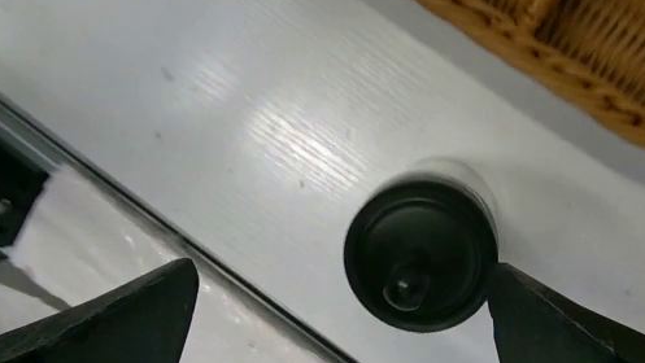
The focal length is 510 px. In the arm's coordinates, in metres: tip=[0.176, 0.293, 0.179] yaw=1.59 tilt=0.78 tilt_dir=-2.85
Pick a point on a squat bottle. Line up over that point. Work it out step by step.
Squat bottle: at (422, 253)
Spot straight below the gripper: (377, 241)
Offset right in the image ≈ 0.018 m
Offset up in the image ≈ -0.003 m
Image right, in the arm's axes = (cos(yaw), sin(yaw)) = (cos(1.59), sin(1.59)) = (-0.019, 1.000)
Image up, in the arm's axes = (-sin(yaw), cos(yaw)) = (-1.000, -0.019)
Move = offset right × image right + offset up × image up = 0.018 × (-0.019, 1.000) + (-0.003) × (-1.000, -0.019) = (0.003, 0.018) m
New position = tip + move = (0.176, 0.293) + (0.003, 0.018) = (0.179, 0.311) m
Length of the move = √(0.003² + 0.018²) = 0.018 m
Already lined up (within 0.02 m)? 0.018 < 0.02, so yes
